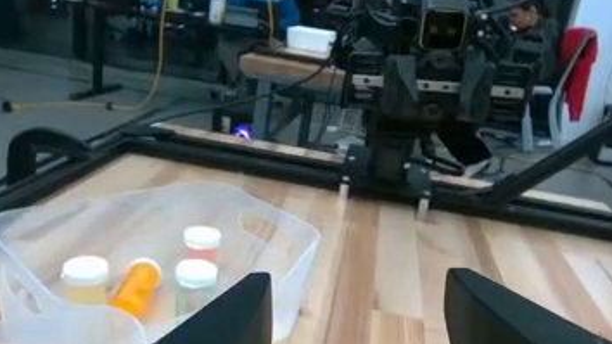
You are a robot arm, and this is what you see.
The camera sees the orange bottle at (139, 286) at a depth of 42.2 centimetres.
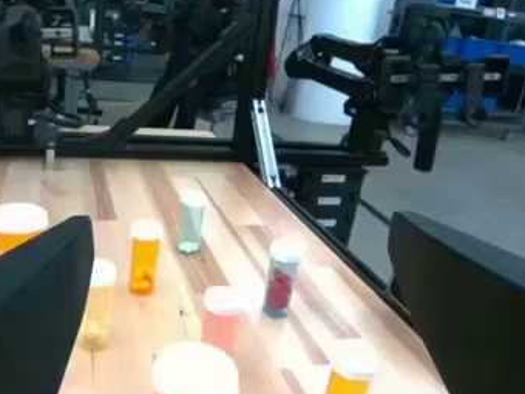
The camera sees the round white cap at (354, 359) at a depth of 29.3 centimetres.
